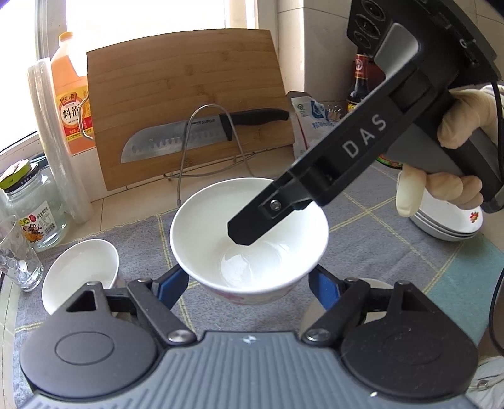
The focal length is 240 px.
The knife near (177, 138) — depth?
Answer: 337 mm
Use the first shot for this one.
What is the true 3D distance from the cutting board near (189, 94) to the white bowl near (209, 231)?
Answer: 265 mm
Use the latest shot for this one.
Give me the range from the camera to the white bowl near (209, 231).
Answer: 176 mm
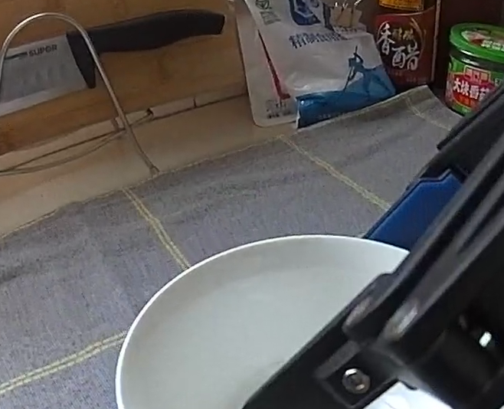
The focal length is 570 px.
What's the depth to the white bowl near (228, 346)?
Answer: 177 mm
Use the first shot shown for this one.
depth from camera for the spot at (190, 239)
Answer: 159 mm
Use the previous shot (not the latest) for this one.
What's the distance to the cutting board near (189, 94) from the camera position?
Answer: 336 mm
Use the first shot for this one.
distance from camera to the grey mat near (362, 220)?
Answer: 320 mm
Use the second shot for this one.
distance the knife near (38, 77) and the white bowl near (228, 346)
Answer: 301 mm
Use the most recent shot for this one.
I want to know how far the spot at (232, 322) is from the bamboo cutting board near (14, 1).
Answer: 334 mm
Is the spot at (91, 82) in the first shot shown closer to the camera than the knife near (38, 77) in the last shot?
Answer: yes
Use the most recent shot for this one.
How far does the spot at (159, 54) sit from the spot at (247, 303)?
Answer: 306 mm
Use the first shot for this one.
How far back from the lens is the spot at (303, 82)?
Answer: 474 mm
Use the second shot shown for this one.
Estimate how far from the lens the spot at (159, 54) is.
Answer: 440 mm
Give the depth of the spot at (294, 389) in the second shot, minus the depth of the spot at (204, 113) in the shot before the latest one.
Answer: -240 mm
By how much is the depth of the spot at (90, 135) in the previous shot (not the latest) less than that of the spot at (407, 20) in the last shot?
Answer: 193 mm
